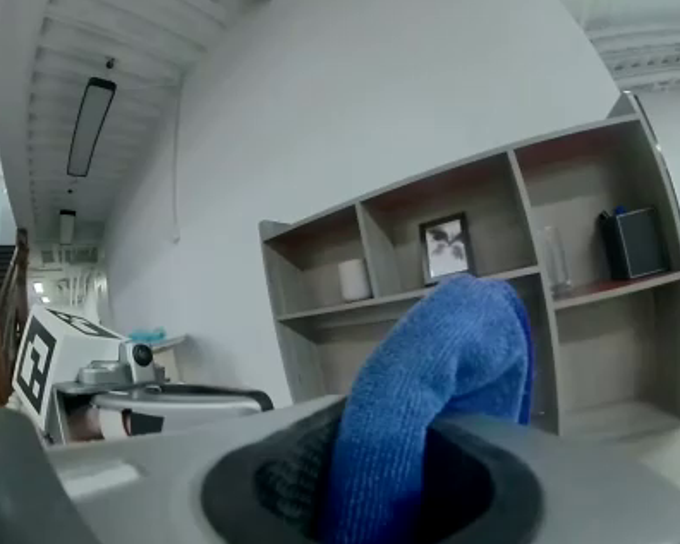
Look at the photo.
1. Relative to the camera, is the cloth at (412, 400) nearer than the spot at pixel (610, 230)?
Yep
2. Depth check: which is nearer the camera, the spot at pixel (308, 172) or the spot at pixel (179, 272)?
The spot at pixel (308, 172)
3. Estimate how far from the lens the spot at pixel (462, 40) is.
521 mm
4. Compute the depth of the spot at pixel (203, 95) in camera coordinates.
1347 mm
